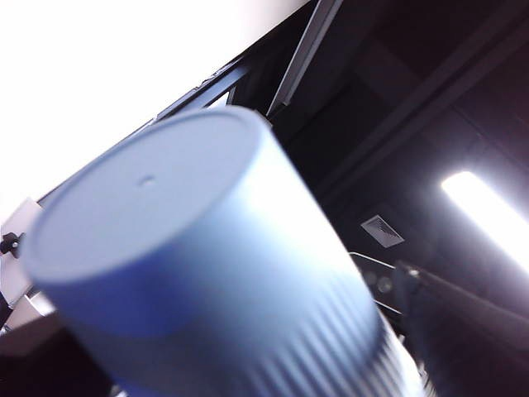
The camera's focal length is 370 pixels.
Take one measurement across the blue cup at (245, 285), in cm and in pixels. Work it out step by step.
True size ≈ 5.9 cm
Edge pixels: (107, 372), (334, 231)
Size in the image = √((334 - 107)² + (372 - 231)²) = 267 px
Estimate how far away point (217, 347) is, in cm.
7.2
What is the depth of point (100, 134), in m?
1.273
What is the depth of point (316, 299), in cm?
7.9
